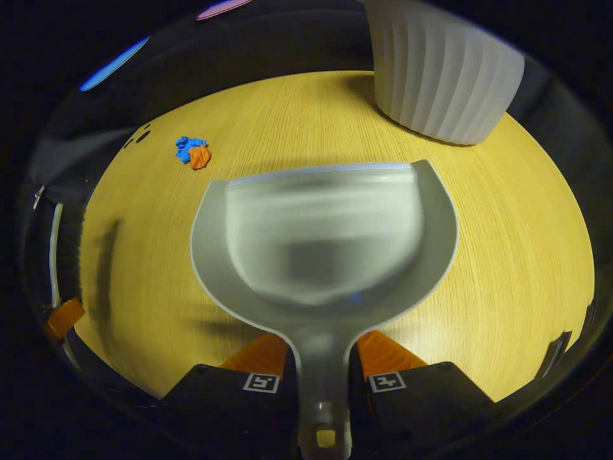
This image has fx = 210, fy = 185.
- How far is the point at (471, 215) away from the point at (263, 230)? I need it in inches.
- 8 in.
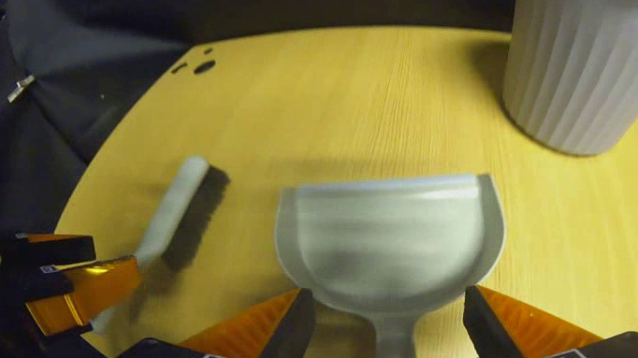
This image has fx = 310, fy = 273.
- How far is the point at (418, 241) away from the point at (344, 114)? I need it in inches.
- 8 in.
